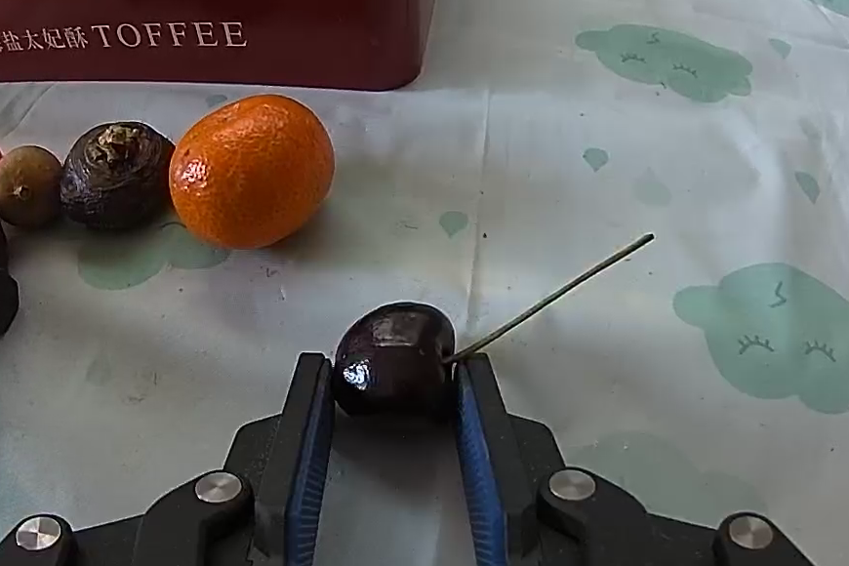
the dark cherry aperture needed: 2.3 centimeters
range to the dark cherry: 11.3 centimeters
